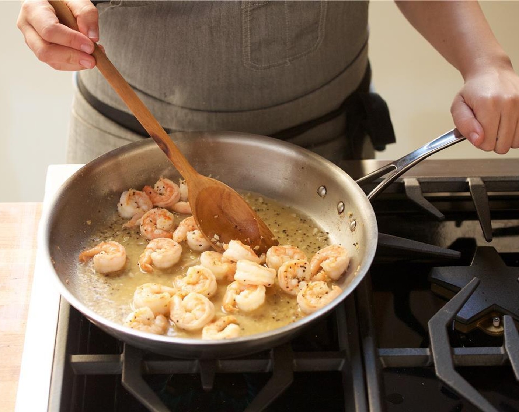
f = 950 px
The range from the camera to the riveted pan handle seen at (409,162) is 86.4 centimeters.
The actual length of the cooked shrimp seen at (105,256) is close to 4.0 centimeters.
